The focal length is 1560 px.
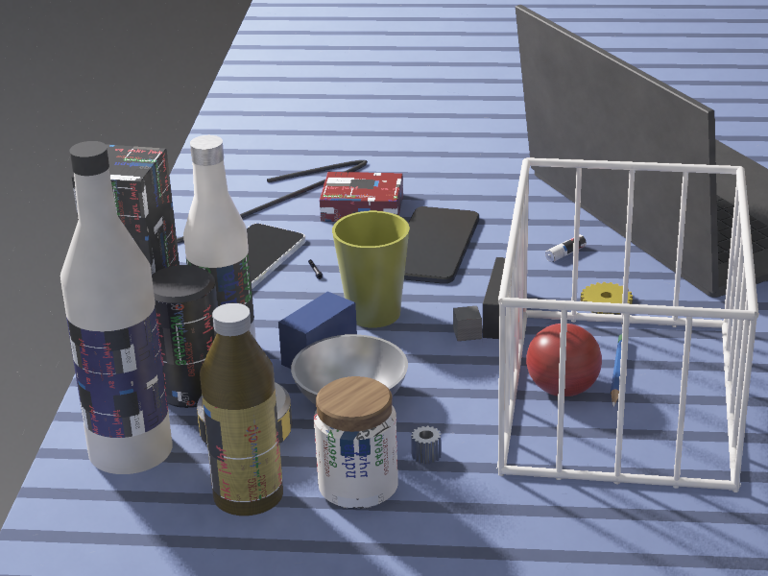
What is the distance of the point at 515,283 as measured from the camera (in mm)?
1388

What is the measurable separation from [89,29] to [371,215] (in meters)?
2.614

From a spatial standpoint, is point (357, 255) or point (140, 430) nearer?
point (140, 430)

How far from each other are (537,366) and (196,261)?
0.334 meters

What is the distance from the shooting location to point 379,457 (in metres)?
1.306

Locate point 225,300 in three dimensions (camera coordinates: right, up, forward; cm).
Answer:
(-15.1, -1.2, 148.7)

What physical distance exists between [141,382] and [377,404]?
0.210m

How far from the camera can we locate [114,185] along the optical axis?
1.456m

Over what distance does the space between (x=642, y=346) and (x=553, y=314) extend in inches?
3.86

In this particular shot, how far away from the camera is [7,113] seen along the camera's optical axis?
357.8 cm

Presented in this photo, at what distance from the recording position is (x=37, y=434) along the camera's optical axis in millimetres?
2491

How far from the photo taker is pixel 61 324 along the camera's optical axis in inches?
109.27

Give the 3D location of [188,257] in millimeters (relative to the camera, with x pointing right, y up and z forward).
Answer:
(-185, 29, 1477)

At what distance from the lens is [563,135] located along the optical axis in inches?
69.41

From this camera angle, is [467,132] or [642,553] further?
[467,132]

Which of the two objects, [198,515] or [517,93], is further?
[517,93]

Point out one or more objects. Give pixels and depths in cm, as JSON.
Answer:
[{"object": "laptop", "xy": [636, 126], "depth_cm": 161.4}, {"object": "block", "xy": [467, 323], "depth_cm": 154.7}]

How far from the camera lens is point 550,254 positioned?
1.682m
